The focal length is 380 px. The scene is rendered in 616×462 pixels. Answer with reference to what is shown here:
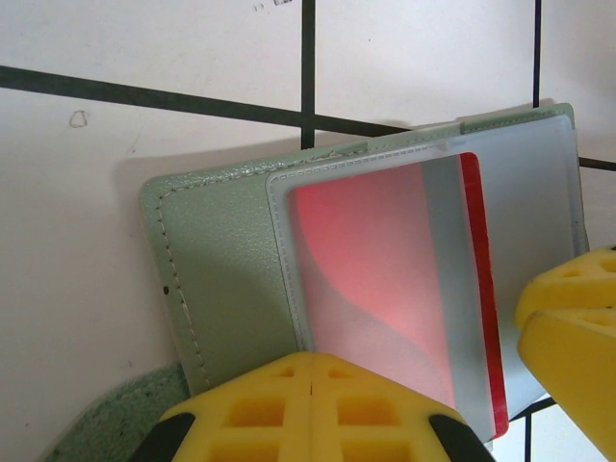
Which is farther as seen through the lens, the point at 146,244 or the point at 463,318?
the point at 463,318

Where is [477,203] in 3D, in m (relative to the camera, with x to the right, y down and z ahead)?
(0.051, -0.009, 0.113)

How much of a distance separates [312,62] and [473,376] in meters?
0.102

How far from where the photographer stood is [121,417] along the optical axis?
0.079 m

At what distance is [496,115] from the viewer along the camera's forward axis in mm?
131

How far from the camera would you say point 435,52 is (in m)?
0.119

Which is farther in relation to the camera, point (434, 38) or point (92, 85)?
point (434, 38)

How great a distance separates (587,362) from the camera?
0.278 ft

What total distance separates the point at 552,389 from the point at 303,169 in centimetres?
8.1

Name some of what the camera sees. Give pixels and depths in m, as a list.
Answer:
- card holder [222,279]: 0.083 m
- red credit card [366,261]: 0.097 m

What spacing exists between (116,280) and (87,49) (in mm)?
47

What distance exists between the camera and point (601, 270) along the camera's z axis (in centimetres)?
10.9

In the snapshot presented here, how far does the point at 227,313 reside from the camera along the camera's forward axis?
3.30 inches

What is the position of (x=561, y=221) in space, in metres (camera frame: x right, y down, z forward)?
(0.098, -0.004, 0.145)

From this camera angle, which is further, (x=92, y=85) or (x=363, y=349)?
(x=363, y=349)

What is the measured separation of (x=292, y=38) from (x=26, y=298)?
0.272 ft

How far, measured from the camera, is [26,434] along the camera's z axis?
0.072m

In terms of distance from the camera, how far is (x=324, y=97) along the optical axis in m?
0.101
